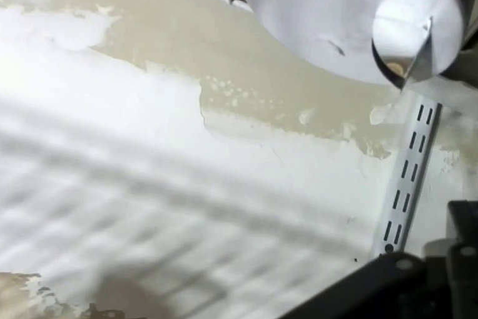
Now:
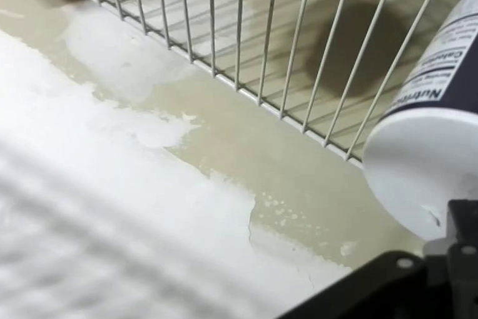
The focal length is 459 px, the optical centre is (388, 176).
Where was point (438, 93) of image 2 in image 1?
out of view
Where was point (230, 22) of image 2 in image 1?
out of view
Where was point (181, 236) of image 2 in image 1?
[135, 134]
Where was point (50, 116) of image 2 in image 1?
out of view
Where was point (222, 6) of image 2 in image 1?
out of view
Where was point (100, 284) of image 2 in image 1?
[69, 193]
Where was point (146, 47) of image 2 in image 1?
out of view
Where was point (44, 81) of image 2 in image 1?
out of view
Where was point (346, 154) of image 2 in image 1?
hidden
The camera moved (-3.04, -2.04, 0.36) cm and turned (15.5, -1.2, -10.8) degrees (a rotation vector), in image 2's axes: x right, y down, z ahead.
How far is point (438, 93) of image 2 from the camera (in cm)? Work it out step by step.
Match in image 1: out of view, so can't triangulate
Depth ≈ 15.3 cm
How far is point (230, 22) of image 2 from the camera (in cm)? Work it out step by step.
Match in image 1: out of view, so can't triangulate
Depth ≈ 38.3 cm
